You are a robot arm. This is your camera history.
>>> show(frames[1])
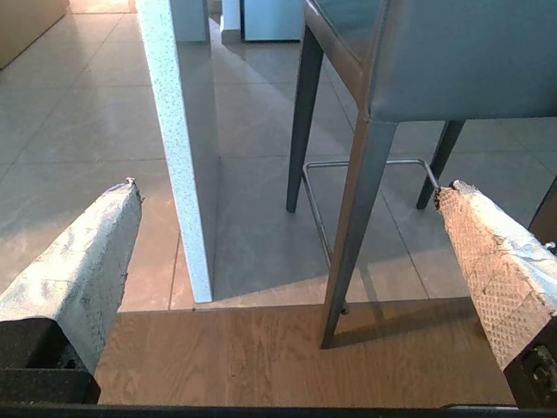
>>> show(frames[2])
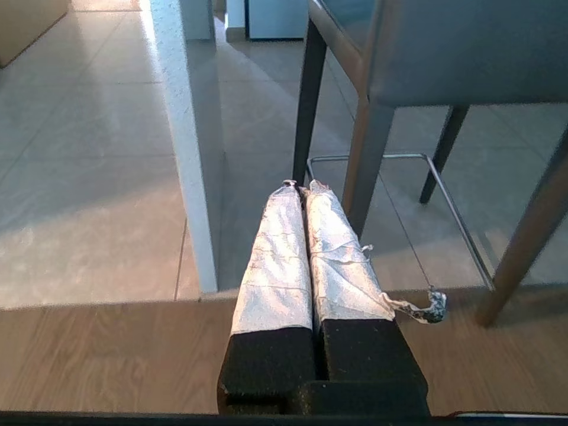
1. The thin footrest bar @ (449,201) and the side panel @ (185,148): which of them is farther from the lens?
the thin footrest bar
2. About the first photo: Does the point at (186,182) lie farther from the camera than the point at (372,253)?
no
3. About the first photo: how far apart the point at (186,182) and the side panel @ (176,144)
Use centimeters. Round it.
7 cm
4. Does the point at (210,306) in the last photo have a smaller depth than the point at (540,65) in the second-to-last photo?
no
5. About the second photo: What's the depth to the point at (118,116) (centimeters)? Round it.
153 cm
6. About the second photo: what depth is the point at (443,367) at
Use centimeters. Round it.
80 cm
